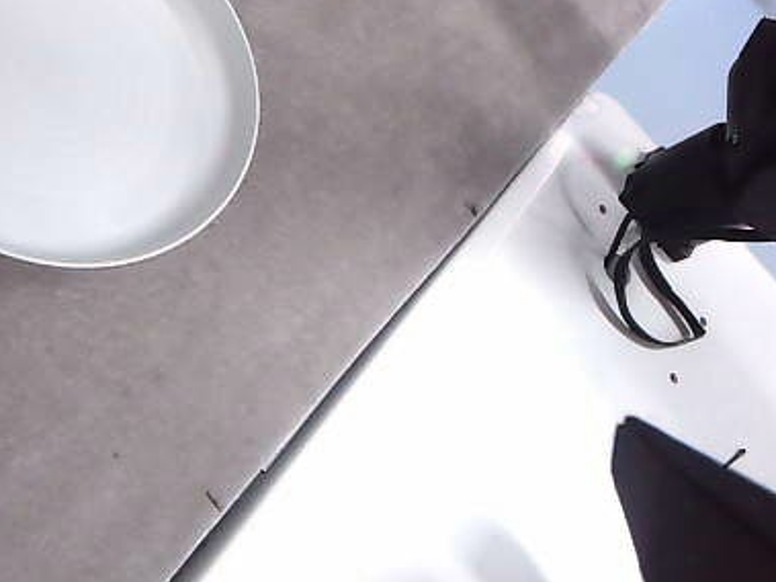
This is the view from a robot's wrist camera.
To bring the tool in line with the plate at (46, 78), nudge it left.
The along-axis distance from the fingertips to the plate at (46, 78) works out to 0.304 meters.
